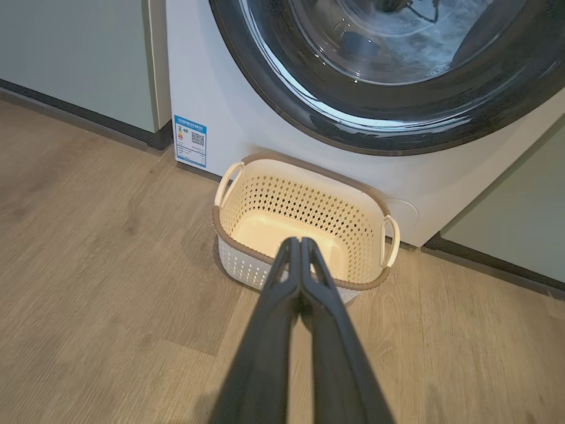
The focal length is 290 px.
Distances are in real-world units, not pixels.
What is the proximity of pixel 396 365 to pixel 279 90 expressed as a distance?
500mm

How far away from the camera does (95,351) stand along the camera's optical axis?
43.8 cm

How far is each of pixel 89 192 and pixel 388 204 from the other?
2.006 feet

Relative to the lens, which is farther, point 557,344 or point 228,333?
point 557,344

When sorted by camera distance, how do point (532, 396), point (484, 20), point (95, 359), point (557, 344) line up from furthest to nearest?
point (557, 344), point (532, 396), point (95, 359), point (484, 20)

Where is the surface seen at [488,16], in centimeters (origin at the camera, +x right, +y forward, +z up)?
(24.8, 31.8, 23.5)

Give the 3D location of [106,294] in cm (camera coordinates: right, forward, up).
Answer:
(-28.8, 49.3, -13.6)

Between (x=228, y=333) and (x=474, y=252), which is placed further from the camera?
(x=474, y=252)

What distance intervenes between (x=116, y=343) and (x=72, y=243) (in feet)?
0.693

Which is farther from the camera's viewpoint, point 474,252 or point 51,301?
point 474,252

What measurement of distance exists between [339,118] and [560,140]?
1.070 feet

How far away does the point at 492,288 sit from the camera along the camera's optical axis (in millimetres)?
659

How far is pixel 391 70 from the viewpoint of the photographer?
1.316 feet

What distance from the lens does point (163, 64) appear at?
505 mm

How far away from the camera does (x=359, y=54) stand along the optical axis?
40.6 cm

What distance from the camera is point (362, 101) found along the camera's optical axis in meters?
0.414

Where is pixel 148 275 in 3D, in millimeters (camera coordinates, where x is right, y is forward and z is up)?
(-234, 524, -111)

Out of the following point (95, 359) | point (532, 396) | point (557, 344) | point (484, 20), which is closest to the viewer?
point (484, 20)

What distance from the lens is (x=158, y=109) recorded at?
572mm

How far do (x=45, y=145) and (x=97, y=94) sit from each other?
0.686ft

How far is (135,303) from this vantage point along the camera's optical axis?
0.490 meters

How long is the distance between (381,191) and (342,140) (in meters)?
0.161

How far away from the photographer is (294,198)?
61.0cm
